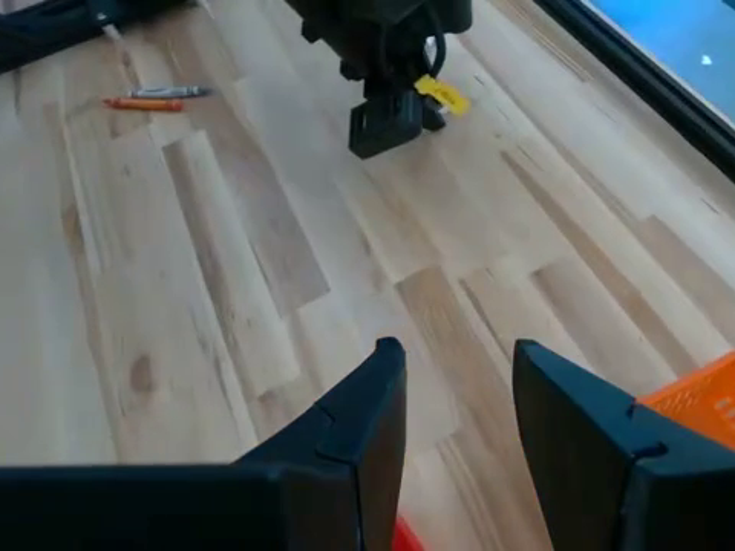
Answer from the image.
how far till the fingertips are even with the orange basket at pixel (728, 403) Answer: That'd be 153 millimetres.
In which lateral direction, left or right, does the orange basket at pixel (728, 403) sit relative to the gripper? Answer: That's right.
